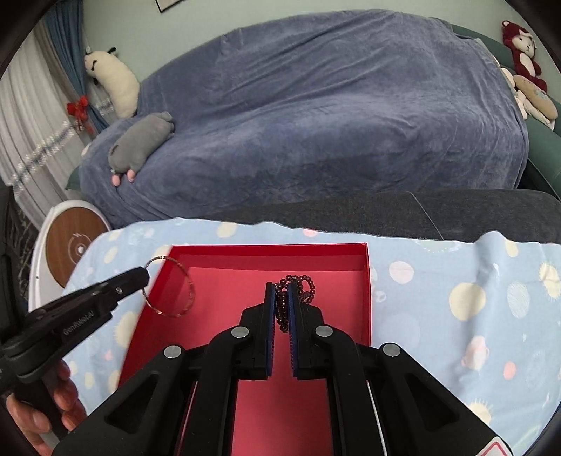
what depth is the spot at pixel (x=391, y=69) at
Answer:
0.659 m
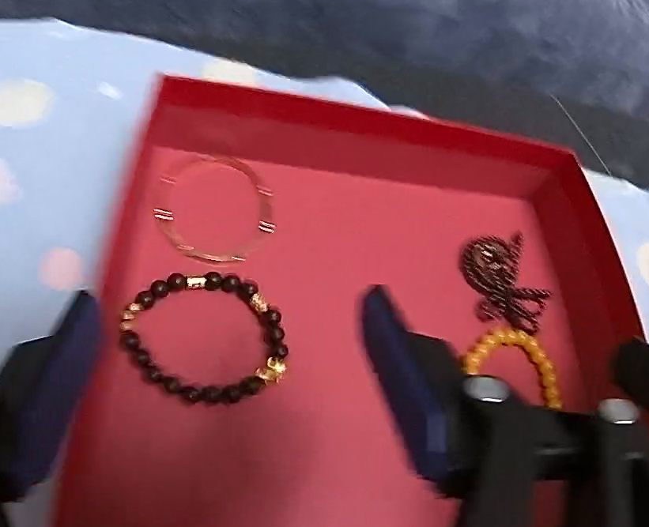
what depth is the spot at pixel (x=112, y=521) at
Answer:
0.147 m
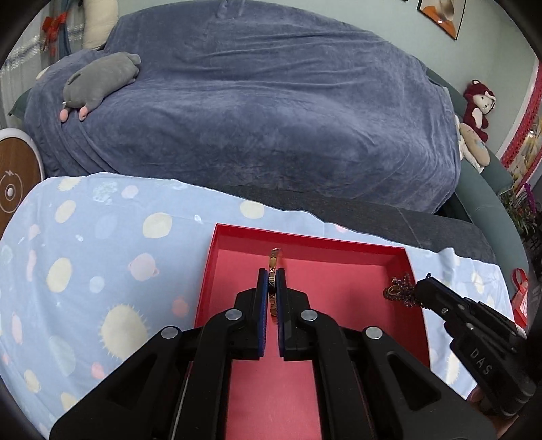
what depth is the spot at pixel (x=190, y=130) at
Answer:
0.593 m
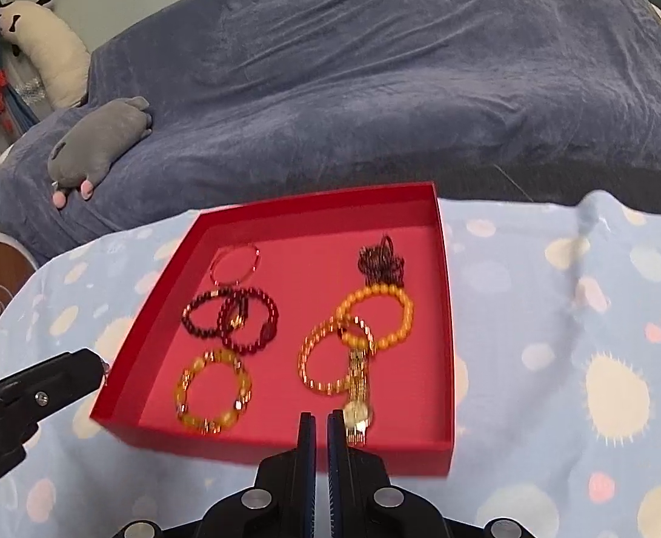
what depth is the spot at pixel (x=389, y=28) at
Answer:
0.983 m
